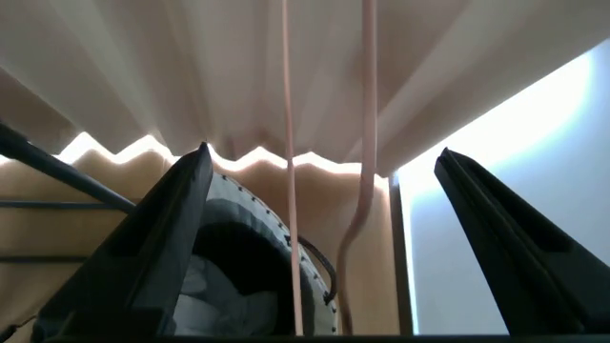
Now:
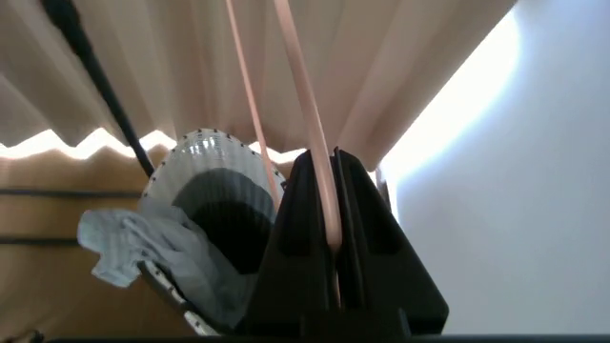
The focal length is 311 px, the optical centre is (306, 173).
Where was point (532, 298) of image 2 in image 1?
out of view
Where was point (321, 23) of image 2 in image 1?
[339, 43]
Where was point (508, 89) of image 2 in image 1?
[566, 133]
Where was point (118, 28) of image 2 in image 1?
[82, 46]
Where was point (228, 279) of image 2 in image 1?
[228, 304]
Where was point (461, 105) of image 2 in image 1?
[500, 132]
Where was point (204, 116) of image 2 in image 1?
[198, 127]
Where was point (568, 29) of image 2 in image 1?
out of view
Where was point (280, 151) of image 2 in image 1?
[283, 158]
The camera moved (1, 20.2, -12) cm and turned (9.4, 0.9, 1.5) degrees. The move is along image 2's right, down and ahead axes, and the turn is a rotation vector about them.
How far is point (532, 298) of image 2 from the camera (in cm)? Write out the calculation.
Match in image 1: out of view, so can't triangulate
Estimated depth ≈ 63.6 cm
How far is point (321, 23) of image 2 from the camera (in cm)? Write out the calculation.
Match in image 1: (339, 43)
Lens distortion: small
With the camera's turn undone = (339, 43) rotated by (-9.4, -0.9, -1.5) degrees = (330, 99)
Disparity in y = 99 - 23 = 76 px
Pixels from centre = 99 - 173 = -74 px
Depth = (focal length · move down - pixels from centre · move ahead) / disparity = (311 · 20.2 - (-74) · (-12)) / 76 = (6282.2 - 888) / 76 = 5394.2 / 76 = 71.0 cm
